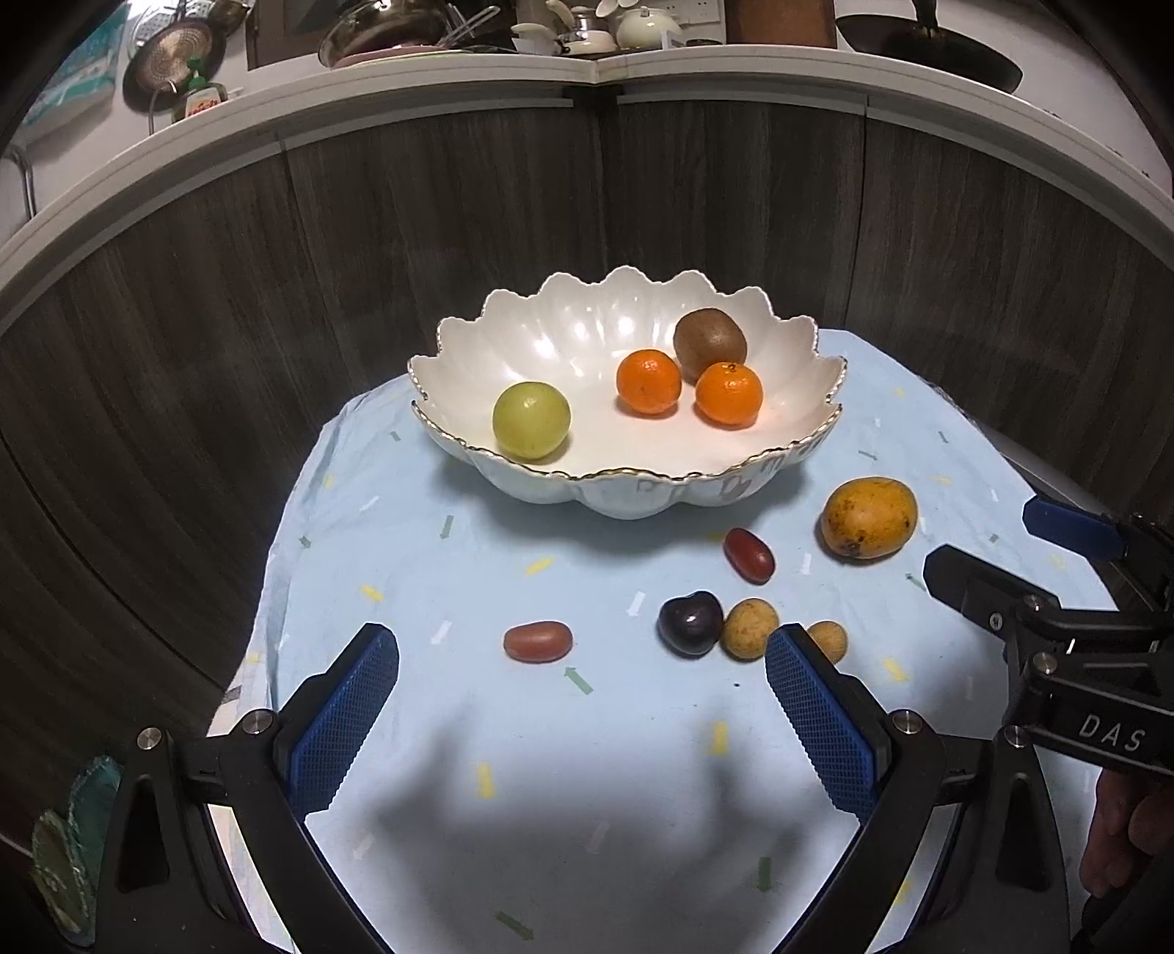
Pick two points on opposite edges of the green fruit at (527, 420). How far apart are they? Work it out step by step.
True size ≈ 4.7 cm
Edge pixels: (492, 420), (570, 420)
Apparent size = 570 − 492 = 78 px
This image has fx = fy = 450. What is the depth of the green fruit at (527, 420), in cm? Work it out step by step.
Depth = focal length × true size / apparent size = 450 × 4.7 / 78 = 27.1 cm
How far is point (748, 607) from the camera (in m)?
0.18
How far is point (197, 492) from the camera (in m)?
0.35
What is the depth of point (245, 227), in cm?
27.6
